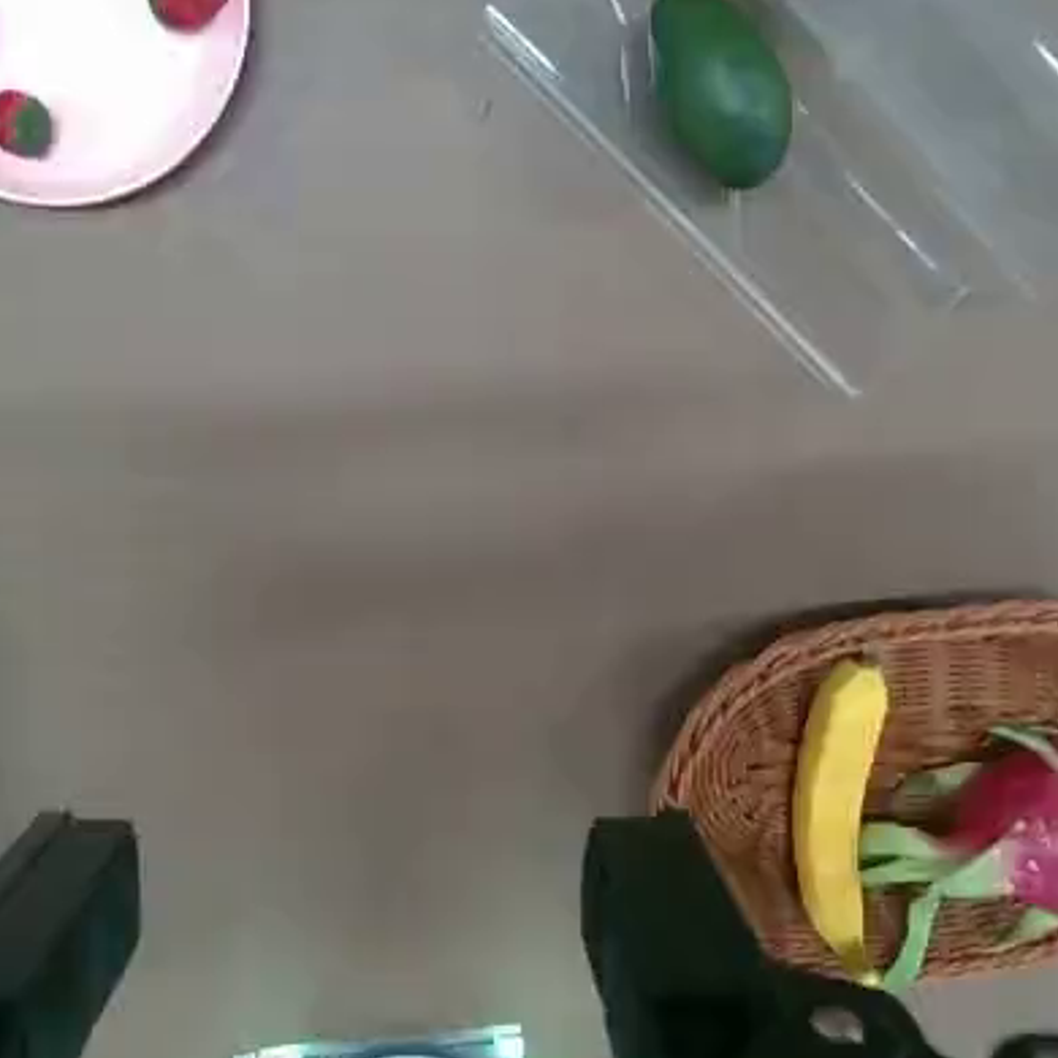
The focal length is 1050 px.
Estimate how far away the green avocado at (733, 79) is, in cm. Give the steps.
Real size ≈ 5.5 cm
Endpoints: (663, 105), (780, 63)
Size in the image = √((780 - 663)² + (105 - 63)²) = 124 px
Distance from the camera = focal length × real size / size in the image = 1050 × 5.5 / 124 = 46.6 cm
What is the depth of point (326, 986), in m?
0.696
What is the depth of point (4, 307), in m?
0.563
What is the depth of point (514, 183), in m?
0.560
